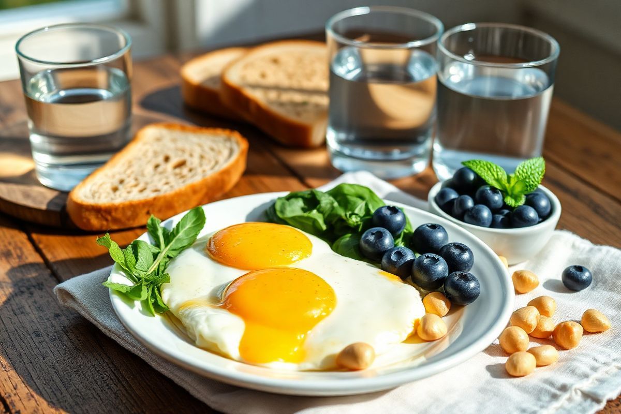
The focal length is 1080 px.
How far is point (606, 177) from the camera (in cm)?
83.8
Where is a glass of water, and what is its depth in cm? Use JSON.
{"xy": [381, 89], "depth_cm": 79.2}
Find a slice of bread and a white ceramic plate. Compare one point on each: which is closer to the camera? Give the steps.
Slice of bread: pixel (159, 176), depth: about 79.6 cm
White ceramic plate: pixel (361, 382), depth: about 56.4 cm
Compare the depths: 56.4 < 79.6
Answer: white ceramic plate
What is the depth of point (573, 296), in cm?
68.2
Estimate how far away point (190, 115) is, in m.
0.931
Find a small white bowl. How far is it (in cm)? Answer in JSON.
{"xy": [509, 237], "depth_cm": 69.1}
